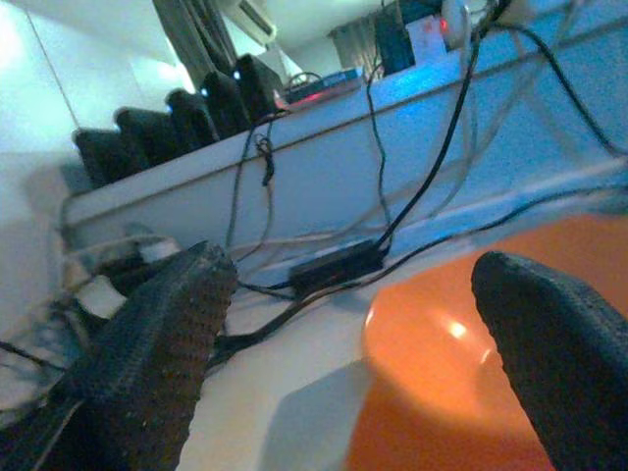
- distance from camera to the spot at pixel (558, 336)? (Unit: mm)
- 69 mm
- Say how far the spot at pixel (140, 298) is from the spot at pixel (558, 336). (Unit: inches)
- 3.0 in
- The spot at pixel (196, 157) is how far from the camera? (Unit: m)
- 0.598 m
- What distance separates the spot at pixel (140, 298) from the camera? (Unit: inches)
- 3.0 in
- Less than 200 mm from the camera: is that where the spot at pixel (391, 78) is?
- no
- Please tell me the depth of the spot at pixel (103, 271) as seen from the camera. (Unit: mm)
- 544 mm
